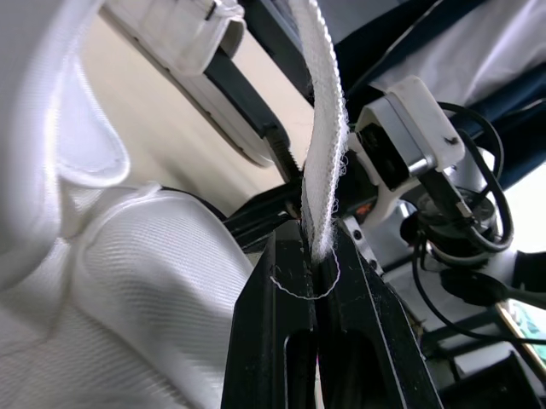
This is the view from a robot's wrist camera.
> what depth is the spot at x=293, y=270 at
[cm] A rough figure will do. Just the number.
7
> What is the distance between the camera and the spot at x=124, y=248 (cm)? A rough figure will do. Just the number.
11
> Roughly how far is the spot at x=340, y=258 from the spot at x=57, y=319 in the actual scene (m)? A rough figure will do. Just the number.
0.09
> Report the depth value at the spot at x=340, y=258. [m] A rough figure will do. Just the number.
0.07
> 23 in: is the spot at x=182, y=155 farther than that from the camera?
No.
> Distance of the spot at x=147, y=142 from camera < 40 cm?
Yes.
